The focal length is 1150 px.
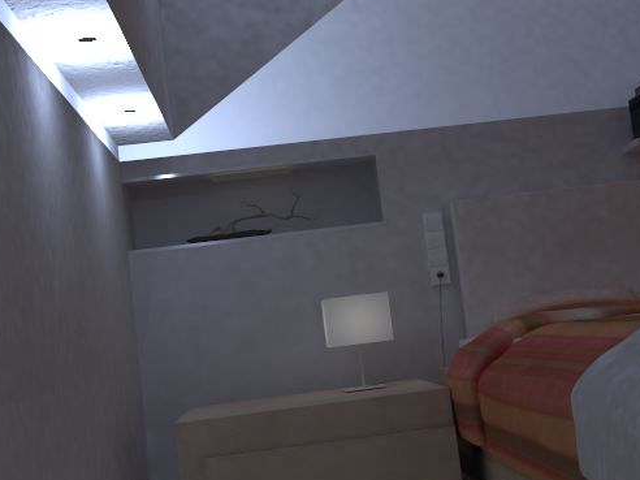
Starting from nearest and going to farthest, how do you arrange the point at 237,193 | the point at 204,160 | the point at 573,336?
the point at 573,336, the point at 204,160, the point at 237,193

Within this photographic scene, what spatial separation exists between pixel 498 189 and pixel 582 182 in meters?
0.34

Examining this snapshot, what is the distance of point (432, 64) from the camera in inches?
184

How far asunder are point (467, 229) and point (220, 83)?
1.15 m

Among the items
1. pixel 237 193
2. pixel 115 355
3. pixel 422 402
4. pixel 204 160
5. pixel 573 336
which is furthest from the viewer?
pixel 237 193

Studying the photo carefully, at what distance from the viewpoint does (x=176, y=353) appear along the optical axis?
4.52 meters

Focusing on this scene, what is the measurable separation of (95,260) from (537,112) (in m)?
1.99

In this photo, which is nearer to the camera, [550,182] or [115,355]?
[115,355]

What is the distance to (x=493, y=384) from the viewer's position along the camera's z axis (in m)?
3.14

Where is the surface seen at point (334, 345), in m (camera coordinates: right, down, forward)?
(0.05, 0.36, 4.01)

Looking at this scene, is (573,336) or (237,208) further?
(237,208)

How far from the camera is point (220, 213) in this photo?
4879 mm

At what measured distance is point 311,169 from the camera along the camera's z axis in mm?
4913

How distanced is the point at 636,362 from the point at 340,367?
102 inches

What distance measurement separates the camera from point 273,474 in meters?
3.56

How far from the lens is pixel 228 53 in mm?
4636

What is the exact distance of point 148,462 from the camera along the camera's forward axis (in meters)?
4.48

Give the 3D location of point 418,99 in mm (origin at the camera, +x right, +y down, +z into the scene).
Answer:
(399, -571, 4651)

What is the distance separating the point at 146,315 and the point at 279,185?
815 millimetres

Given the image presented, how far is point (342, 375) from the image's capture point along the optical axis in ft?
14.9

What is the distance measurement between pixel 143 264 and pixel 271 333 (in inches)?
22.3

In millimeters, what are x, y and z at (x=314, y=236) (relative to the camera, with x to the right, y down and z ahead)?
(-22, -17, 4586)

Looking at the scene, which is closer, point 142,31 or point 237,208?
point 142,31
